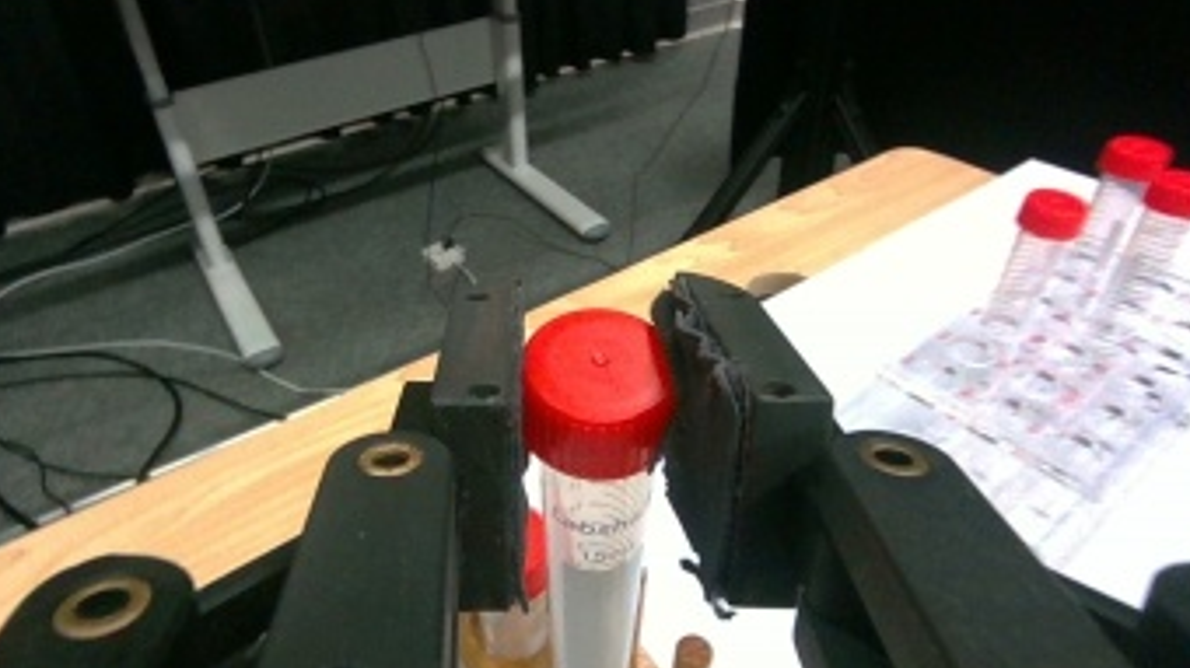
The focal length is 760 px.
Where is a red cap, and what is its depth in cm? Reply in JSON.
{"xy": [600, 389], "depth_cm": 8.2}
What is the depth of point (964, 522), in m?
0.061
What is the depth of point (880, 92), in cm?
140.9
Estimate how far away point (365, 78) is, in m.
1.640
